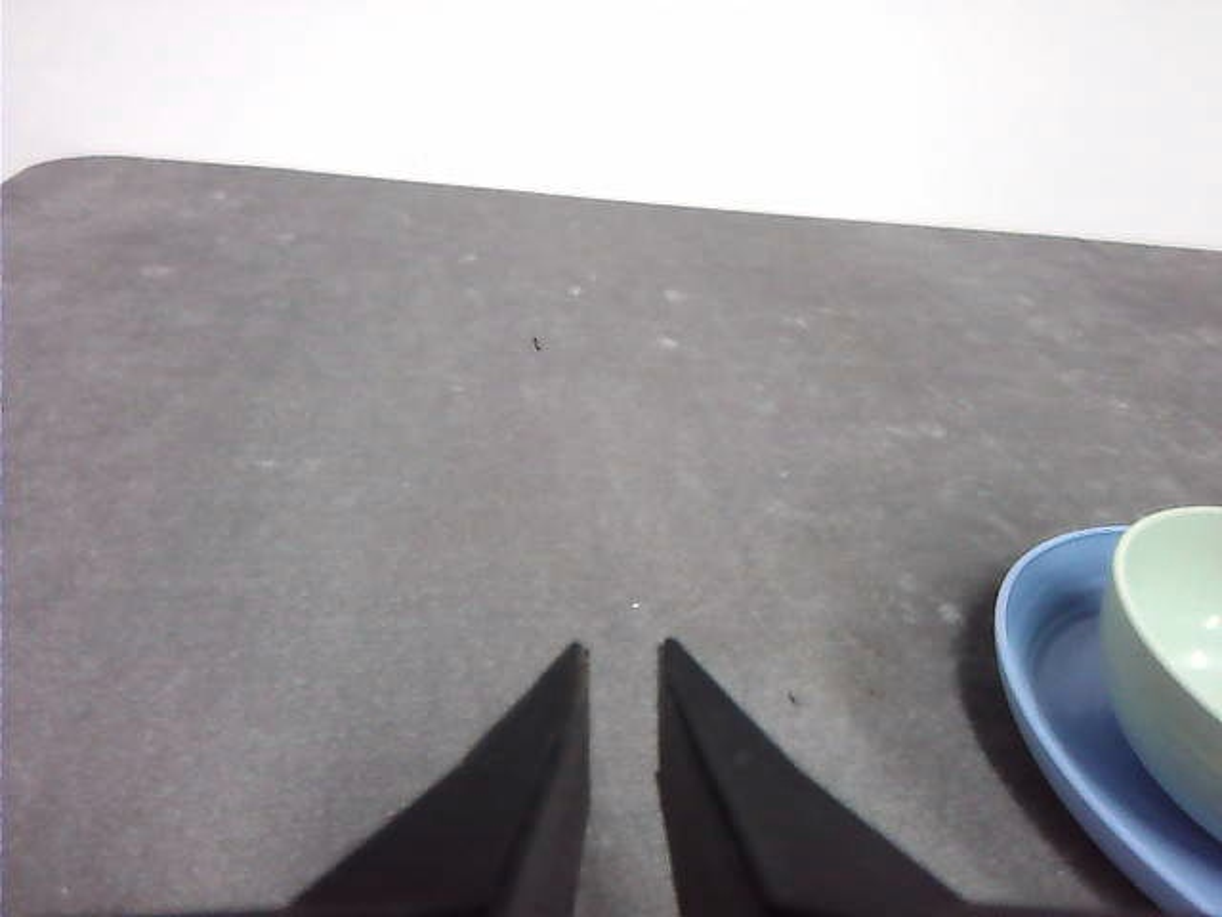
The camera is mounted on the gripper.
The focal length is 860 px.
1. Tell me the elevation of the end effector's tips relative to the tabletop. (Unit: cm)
Around 11.8 cm
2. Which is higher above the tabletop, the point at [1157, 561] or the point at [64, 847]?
The point at [1157, 561]
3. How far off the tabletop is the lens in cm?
Around 20.9 cm
